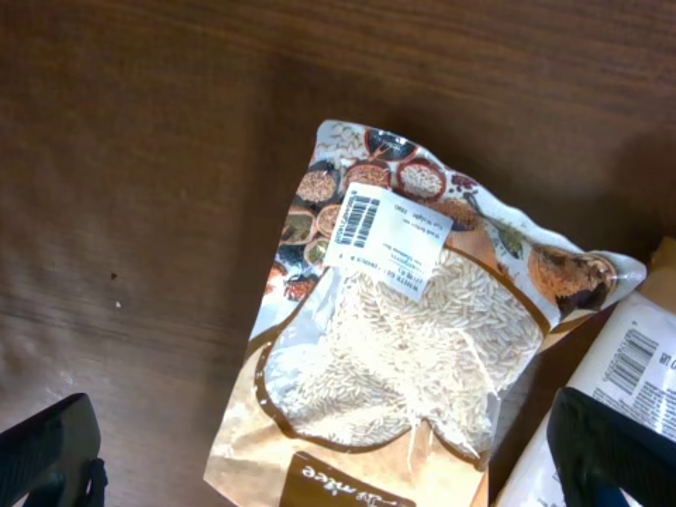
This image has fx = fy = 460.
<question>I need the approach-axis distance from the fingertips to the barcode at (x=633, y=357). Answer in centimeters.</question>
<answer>7.7 cm</answer>
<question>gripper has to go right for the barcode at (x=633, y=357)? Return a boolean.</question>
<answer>True</answer>
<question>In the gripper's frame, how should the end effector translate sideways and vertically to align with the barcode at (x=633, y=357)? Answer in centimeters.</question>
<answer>Right 12.5 cm; down 4.6 cm</answer>
